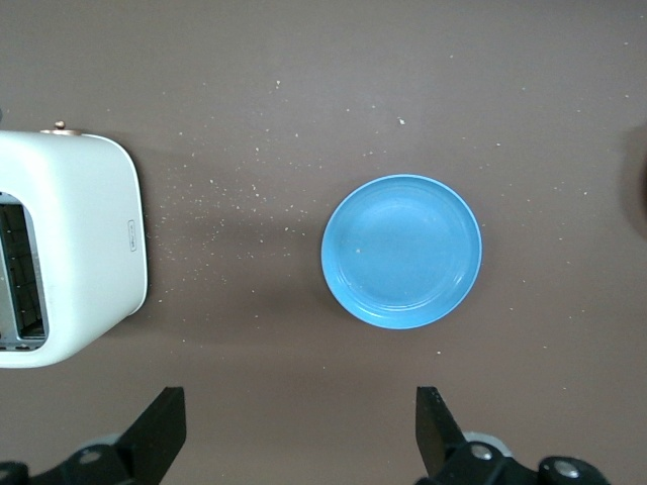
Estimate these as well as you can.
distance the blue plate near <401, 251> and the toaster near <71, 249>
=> Around 36.1 cm.
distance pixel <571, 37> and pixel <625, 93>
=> Around 9.4 cm.
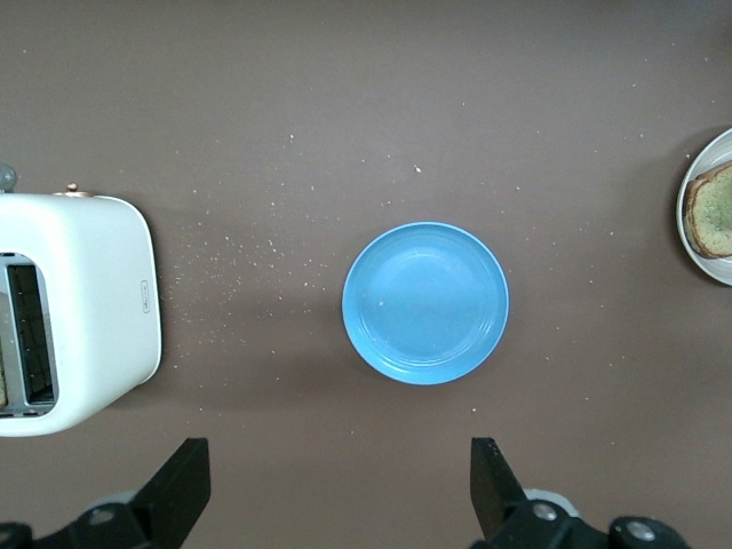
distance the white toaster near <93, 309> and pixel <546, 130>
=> Around 52.3 cm.
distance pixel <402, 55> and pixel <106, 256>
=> Around 38.8 cm.
